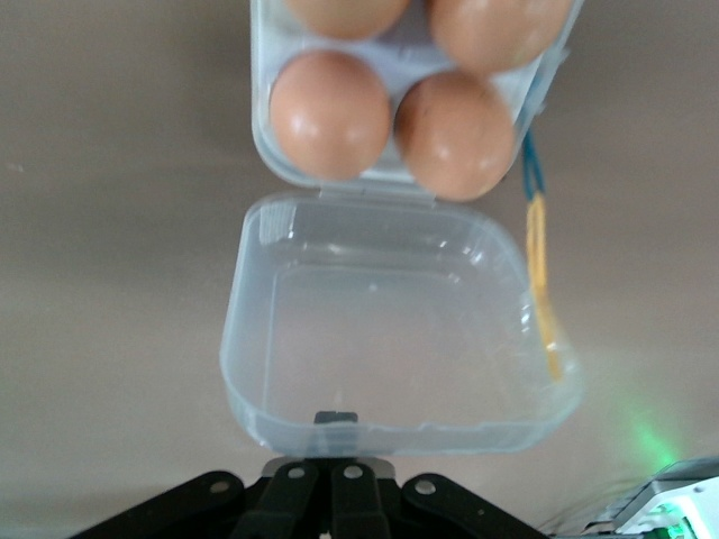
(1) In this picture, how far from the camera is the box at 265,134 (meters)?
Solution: 0.15 metres
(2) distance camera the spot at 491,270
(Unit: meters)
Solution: 0.21 metres
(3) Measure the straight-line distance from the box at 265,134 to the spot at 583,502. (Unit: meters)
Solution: 0.68 metres
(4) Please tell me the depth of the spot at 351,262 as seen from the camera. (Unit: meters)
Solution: 0.23 metres
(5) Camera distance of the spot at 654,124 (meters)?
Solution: 0.21 metres
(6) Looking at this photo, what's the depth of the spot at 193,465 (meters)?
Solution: 0.41 metres
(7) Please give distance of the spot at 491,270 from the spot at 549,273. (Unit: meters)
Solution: 0.08 metres
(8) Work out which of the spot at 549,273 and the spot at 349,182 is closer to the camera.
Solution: The spot at 349,182
